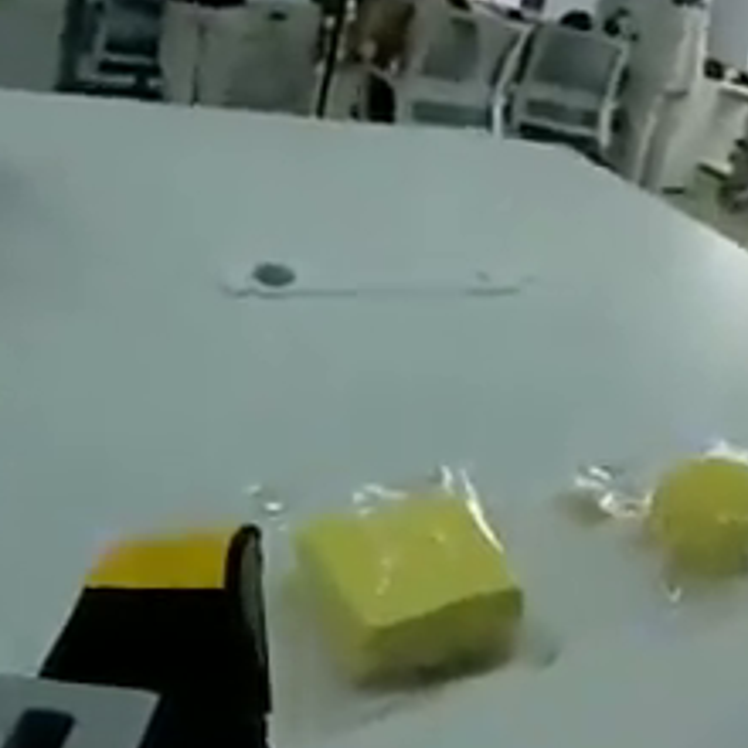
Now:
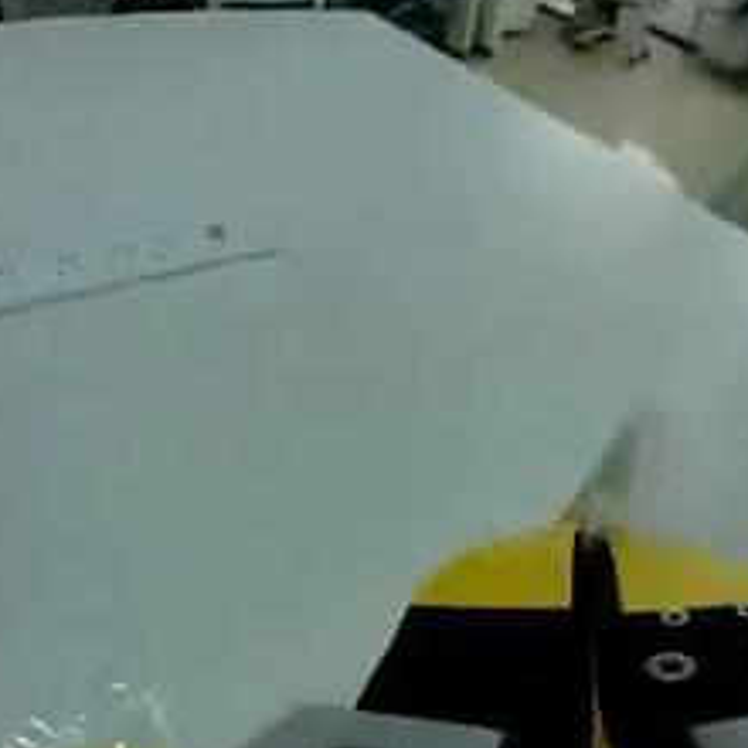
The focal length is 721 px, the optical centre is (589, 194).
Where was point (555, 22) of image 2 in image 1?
[714, 181]
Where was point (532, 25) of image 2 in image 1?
[692, 183]
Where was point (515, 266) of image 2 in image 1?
[691, 323]
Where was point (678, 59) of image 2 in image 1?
out of view
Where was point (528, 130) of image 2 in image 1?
[699, 242]
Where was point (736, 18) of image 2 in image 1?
out of view
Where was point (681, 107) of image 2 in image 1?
out of view
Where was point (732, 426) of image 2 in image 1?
out of view
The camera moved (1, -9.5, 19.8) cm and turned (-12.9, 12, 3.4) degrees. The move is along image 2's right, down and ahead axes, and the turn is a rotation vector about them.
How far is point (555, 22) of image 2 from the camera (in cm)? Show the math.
Match in image 1: (714, 181)
Lens distortion: small
Corrected for the turn = (714, 181) rotated by (12.9, -12, -3.4) degrees = (557, 13)
Disparity in y = 13 - 22 = -9 px, too small to triangulate
Estimated depth ≈ 480.7 cm
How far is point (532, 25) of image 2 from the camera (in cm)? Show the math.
Match in image 1: (692, 183)
Lens distortion: small
Corrected for the turn = (692, 183) rotated by (12.9, -12, -3.4) degrees = (535, 16)
Disparity in y = 16 - 25 = -9 px, too small to triangulate
Estimated depth ≈ 469.3 cm
